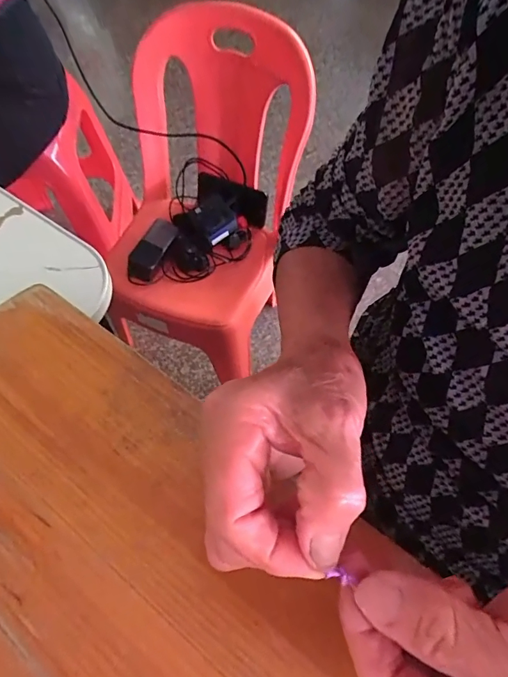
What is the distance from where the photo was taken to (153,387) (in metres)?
0.277

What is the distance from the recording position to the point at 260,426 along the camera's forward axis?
166mm

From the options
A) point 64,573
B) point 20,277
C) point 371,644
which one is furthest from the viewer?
point 20,277

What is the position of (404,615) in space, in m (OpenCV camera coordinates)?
(0.052, 0.097, 0.148)

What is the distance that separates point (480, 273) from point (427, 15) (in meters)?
0.131

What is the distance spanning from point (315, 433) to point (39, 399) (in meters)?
0.189

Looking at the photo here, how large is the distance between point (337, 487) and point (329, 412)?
0.029 metres

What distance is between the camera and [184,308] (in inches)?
33.16

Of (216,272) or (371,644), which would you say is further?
(216,272)

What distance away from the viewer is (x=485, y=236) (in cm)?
21.6

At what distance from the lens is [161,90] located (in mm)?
897

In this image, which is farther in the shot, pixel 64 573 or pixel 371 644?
pixel 64 573

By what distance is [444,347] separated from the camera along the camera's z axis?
250 millimetres

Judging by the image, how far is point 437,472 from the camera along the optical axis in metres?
0.295

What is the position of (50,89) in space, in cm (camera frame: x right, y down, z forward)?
(-41.4, -50.8, 89.3)

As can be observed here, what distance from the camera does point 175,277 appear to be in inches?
34.91

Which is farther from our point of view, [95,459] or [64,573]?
[95,459]

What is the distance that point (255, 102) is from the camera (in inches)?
32.30

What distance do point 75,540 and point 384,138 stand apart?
0.280m

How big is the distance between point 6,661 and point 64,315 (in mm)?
197

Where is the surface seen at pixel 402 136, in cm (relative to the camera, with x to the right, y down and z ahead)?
(8.5, -11.6, 24.6)

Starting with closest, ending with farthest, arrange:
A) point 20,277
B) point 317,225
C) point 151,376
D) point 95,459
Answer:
1. point 95,459
2. point 151,376
3. point 317,225
4. point 20,277

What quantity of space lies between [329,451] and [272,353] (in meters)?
0.980
